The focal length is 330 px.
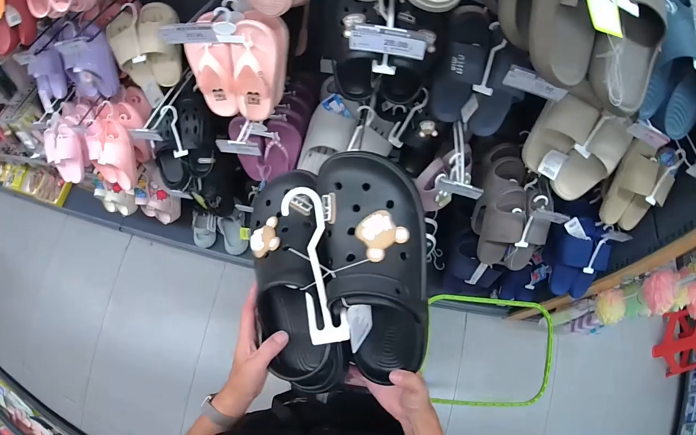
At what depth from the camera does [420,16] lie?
0.500m

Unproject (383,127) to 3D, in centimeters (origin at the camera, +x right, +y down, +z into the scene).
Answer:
(10.0, -24.4, 88.4)

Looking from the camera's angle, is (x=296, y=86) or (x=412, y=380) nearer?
(x=412, y=380)

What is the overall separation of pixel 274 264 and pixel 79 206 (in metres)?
1.926

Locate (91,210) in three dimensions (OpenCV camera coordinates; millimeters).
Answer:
(-1484, -45, 1513)

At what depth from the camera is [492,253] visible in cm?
93.0

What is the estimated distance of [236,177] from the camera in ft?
4.232

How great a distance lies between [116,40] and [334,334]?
0.880 metres

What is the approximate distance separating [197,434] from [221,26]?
0.687 meters

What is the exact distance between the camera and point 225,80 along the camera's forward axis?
2.021ft

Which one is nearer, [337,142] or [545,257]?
[337,142]

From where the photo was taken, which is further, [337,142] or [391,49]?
[337,142]

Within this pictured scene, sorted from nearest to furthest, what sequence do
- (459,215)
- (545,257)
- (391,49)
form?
(391,49)
(545,257)
(459,215)

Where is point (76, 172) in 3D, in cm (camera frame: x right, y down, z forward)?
(-96.9, -16.6, 88.9)

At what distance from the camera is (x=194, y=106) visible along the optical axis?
85.7 centimetres

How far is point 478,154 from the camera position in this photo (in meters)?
0.951

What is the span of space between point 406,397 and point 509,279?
1018mm

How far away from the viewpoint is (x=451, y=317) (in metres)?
1.569

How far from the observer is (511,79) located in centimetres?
41.4

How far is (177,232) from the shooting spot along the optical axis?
56.57 inches

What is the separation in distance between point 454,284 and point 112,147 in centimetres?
135.2

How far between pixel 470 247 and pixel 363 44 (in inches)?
34.05

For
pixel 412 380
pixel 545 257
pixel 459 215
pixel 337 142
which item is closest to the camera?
pixel 412 380
